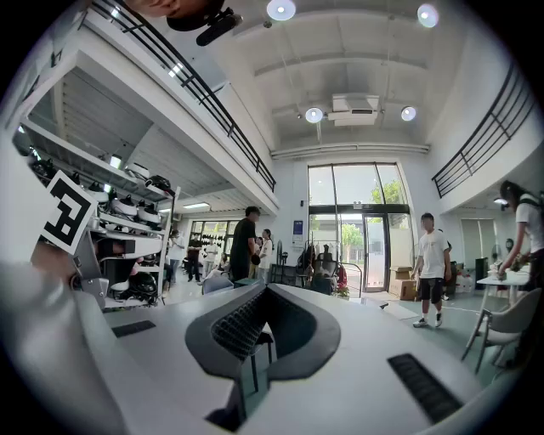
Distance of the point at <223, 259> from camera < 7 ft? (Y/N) N
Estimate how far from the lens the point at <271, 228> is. The point at <271, 228> sits 14.2 ft from the camera.
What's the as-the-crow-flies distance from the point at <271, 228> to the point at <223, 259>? From the point at <271, 228> to the point at <223, 259> it is 6.1 ft.
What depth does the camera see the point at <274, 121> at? The point at <274, 121> sits 13.4 ft from the camera.
